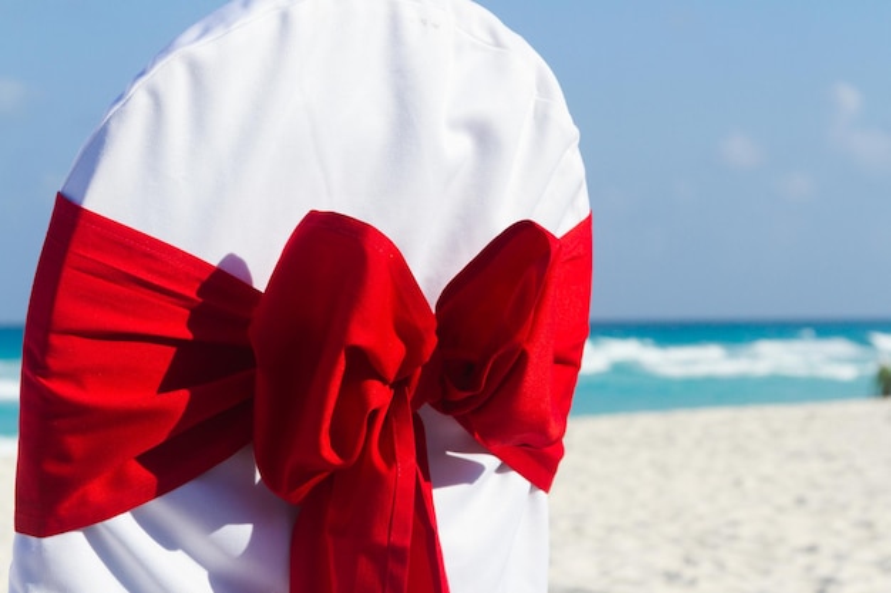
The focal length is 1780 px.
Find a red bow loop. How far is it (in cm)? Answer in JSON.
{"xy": [515, 344], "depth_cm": 126.2}
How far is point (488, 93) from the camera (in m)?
1.280
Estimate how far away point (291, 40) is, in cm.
125.7
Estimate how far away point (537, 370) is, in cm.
126.5
